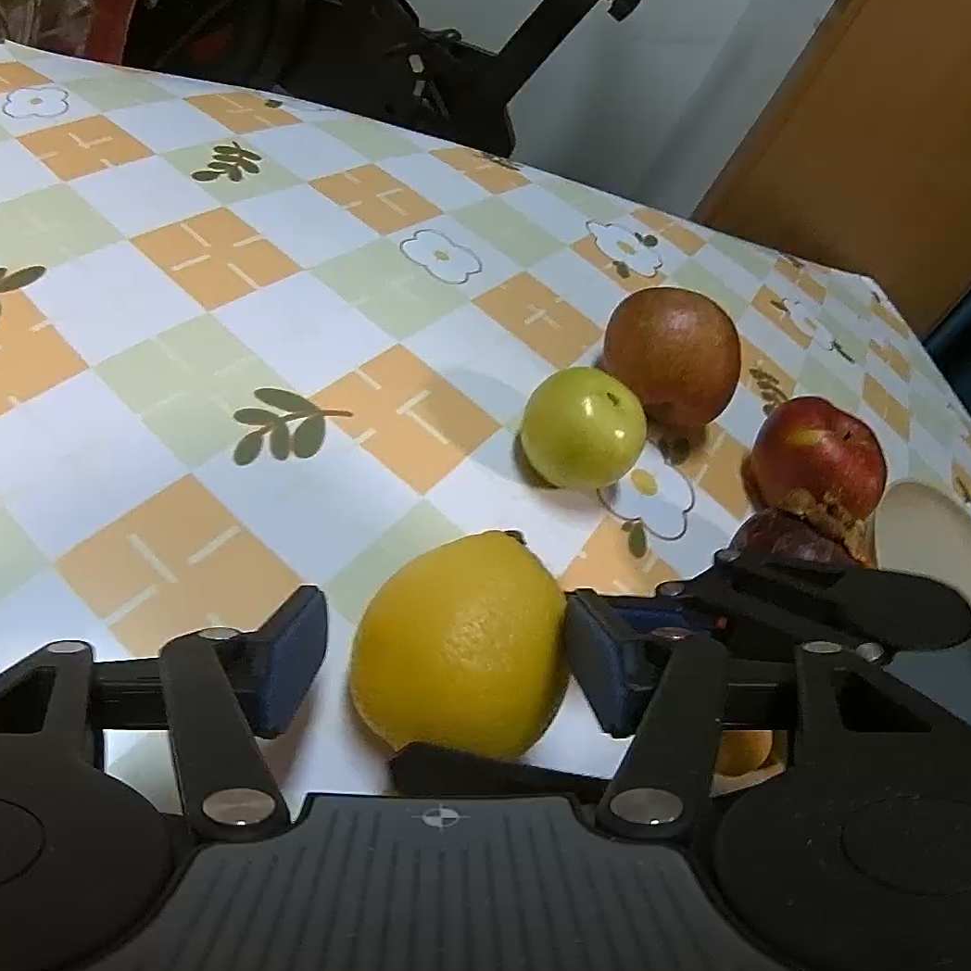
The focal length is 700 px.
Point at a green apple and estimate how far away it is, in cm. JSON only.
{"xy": [582, 433], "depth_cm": 23.7}
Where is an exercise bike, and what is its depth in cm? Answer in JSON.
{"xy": [226, 6], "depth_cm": 88.6}
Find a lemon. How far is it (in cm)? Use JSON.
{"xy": [458, 646], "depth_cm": 14.0}
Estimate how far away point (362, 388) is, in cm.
25.6
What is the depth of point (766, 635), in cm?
16.2
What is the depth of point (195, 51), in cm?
95.3
